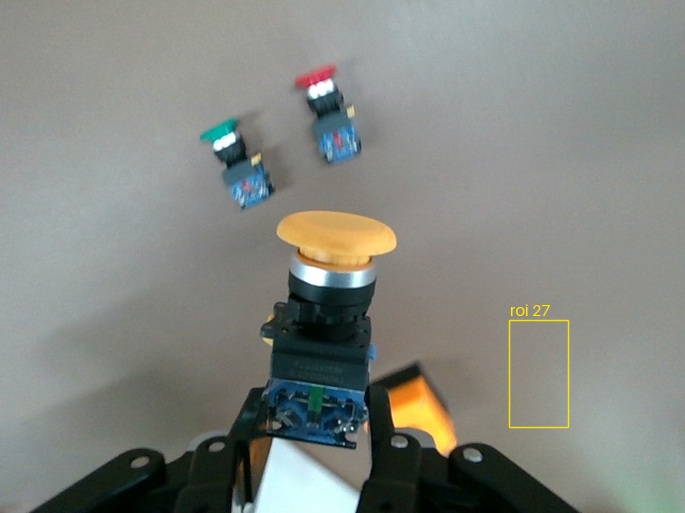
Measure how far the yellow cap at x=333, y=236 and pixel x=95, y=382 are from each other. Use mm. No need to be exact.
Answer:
approx. 530 mm
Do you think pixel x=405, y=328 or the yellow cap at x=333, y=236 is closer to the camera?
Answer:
the yellow cap at x=333, y=236
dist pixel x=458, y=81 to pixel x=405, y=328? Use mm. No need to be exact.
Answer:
approx. 259 mm
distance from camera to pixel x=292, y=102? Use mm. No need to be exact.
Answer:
approx. 380 mm
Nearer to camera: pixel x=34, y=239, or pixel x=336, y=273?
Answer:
pixel x=336, y=273
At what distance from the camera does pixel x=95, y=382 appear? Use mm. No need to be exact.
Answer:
approx. 525 mm
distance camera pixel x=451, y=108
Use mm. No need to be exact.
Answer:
approx. 373 mm
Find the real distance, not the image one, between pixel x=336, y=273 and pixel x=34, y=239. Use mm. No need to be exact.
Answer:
approx. 468 mm
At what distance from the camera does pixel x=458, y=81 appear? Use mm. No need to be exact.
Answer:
approx. 364 mm
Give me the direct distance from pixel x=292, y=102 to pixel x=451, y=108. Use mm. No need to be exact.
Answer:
approx. 144 mm
